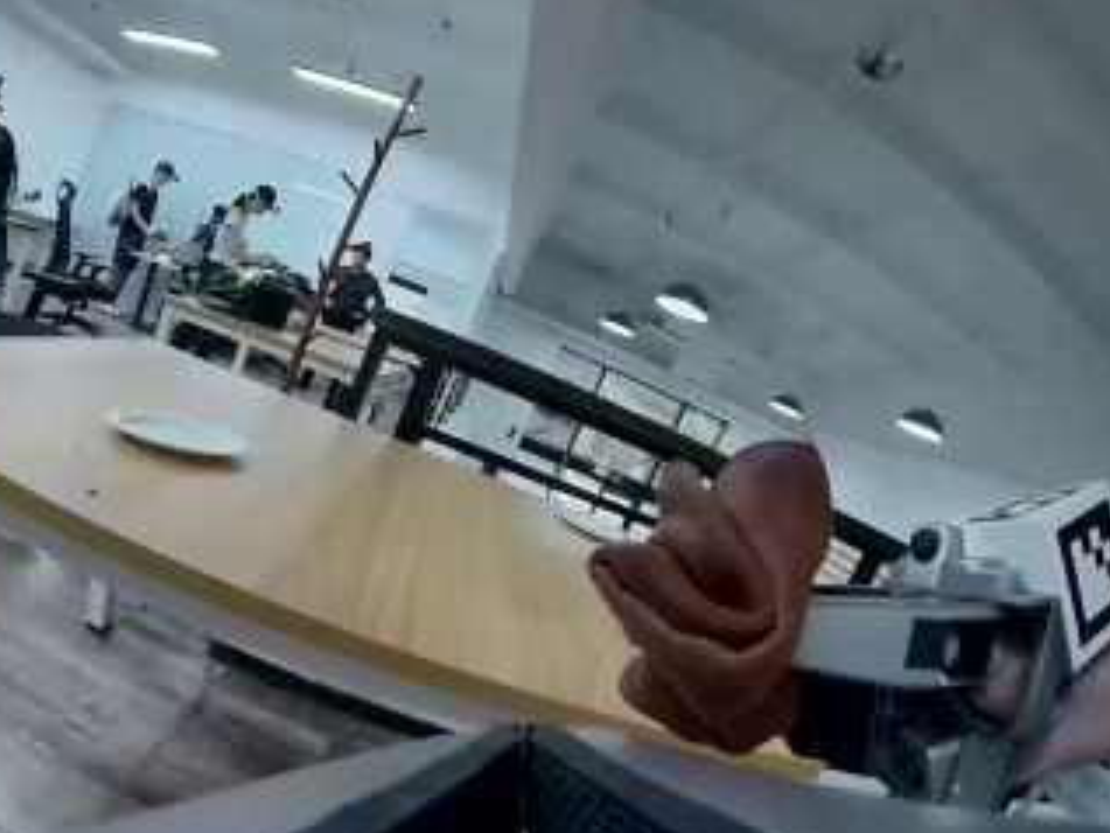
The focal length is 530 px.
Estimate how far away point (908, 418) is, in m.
4.791
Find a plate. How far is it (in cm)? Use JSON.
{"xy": [173, 435], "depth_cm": 58.9}
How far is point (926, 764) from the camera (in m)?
0.176
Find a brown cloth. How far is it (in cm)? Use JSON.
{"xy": [709, 603], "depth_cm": 15.7}
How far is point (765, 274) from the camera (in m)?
5.470
